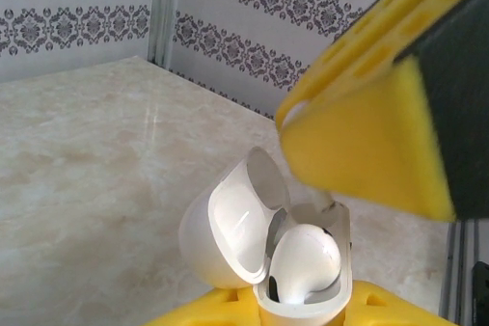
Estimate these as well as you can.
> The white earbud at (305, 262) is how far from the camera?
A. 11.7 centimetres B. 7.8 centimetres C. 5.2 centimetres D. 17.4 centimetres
B
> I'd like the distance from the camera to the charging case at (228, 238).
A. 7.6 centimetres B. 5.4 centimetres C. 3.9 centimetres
A
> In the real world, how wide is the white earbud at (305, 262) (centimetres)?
1.4 centimetres
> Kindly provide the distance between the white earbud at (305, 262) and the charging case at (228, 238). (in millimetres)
16 millimetres
